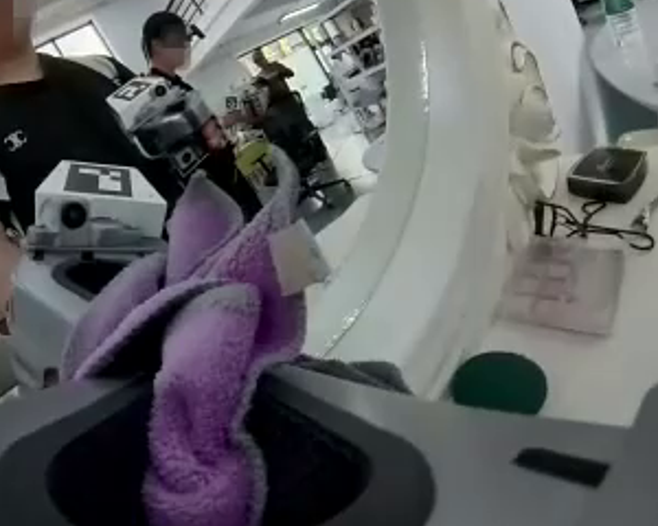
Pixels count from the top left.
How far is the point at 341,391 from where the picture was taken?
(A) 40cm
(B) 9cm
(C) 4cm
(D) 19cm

B

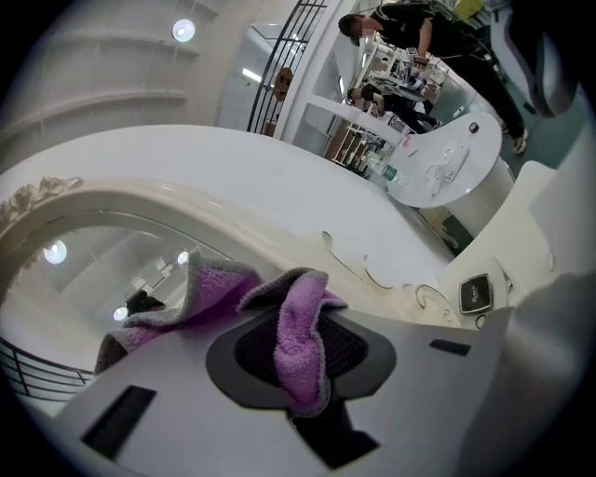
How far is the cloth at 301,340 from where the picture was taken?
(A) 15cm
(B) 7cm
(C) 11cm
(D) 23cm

B

